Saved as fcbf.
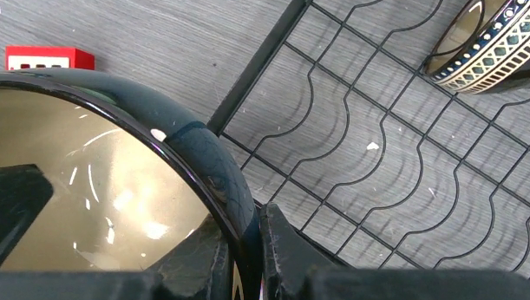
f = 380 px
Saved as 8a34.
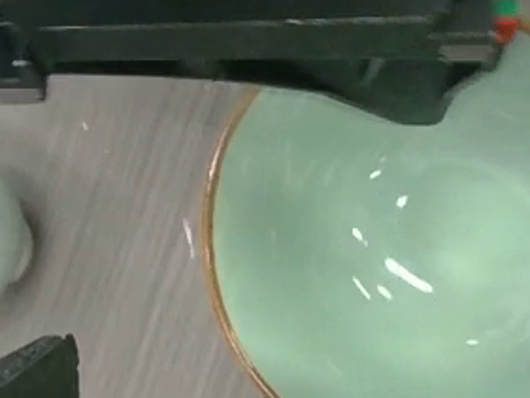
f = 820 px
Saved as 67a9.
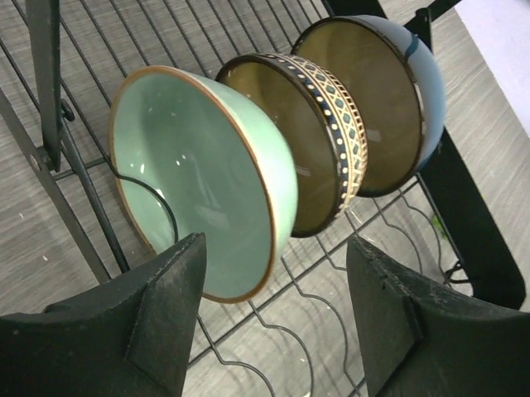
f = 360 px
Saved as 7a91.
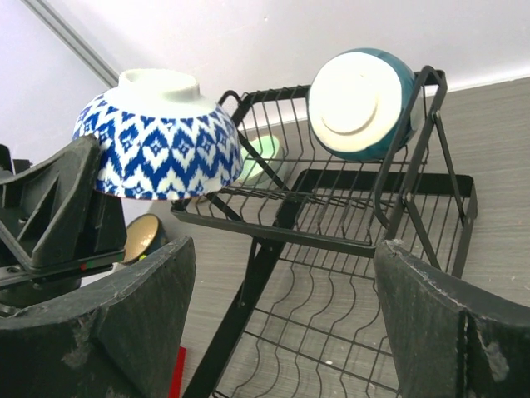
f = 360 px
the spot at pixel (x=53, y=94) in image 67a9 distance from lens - 11cm
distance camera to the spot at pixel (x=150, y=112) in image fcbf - 10cm
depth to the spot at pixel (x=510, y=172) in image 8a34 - 22cm
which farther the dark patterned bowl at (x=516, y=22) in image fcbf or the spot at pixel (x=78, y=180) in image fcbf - the dark patterned bowl at (x=516, y=22) in image fcbf
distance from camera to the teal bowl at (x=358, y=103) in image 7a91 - 31cm
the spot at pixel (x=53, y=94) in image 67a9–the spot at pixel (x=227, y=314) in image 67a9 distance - 18cm
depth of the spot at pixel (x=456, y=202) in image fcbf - 31cm
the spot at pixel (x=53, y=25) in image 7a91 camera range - 85cm
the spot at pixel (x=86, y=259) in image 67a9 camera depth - 21cm
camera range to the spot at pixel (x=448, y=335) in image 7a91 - 8cm
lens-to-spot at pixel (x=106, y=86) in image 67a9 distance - 24cm
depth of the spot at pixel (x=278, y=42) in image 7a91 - 72cm
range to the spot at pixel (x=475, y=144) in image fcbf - 30cm
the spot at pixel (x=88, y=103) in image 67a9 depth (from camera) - 23cm
